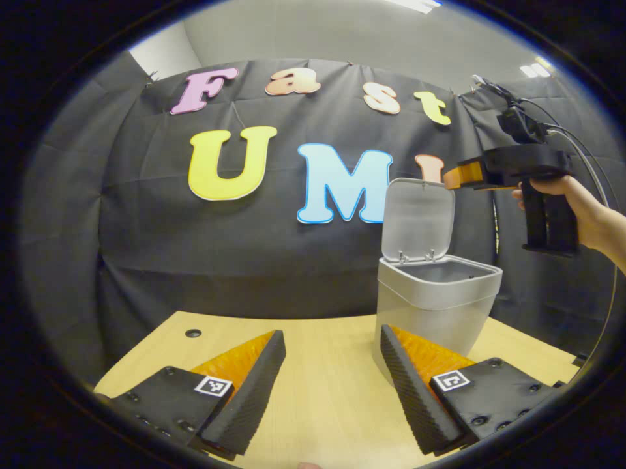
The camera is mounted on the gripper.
Distance of the wooden worktop near [328, 384] relative to point [459, 195] in centimeters? Tell me briefly.
Looks like 101.3 cm.
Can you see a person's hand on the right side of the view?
Yes, it is holding a device
Quick one: the wooden worktop near [328, 384] nearer the lens than point [251, 198]? (Y/N)
Y.
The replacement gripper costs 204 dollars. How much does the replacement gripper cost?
The replacement gripper costs 204 dollars.
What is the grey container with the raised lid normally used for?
Holding rubbish
Depth check: which is nearer the camera, point [203, 120] or point [306, 374]? Tell me briefly.
The closer one is point [306, 374].
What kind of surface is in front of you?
A light wooden tabletop
